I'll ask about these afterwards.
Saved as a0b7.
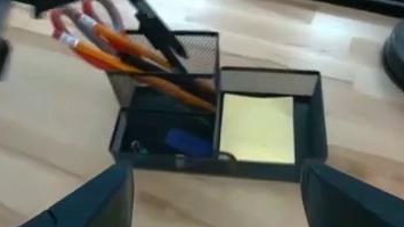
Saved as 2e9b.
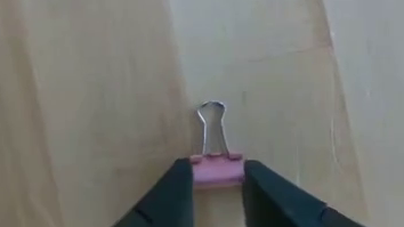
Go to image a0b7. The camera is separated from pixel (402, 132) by 41 centimetres.
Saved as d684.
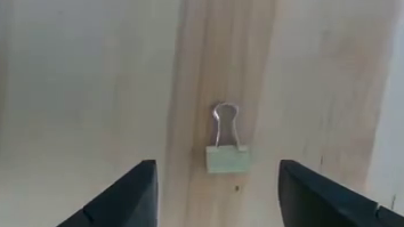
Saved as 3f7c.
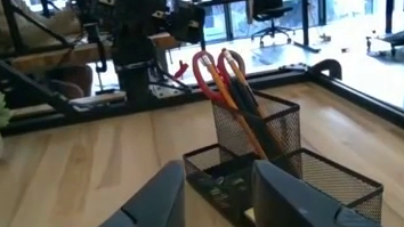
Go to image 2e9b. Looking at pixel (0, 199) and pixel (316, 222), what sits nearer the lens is pixel (316, 222).
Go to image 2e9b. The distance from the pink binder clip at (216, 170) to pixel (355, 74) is 5 centimetres.
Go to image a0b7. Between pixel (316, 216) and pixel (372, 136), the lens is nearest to pixel (316, 216).
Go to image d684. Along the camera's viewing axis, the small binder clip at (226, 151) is 14 centimetres out.
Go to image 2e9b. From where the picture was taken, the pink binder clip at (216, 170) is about 10 centimetres away.
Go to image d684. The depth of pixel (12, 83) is 13 centimetres.
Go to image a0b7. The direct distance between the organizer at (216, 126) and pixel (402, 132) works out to 20 centimetres.
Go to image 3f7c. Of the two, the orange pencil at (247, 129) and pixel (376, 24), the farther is pixel (376, 24).
